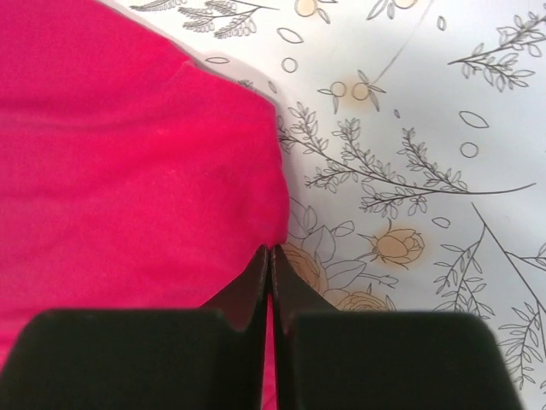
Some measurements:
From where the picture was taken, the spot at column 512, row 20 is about 11.6 cm away.
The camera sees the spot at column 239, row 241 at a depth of 16.4 cm.
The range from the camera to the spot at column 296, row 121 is 14.5 cm.
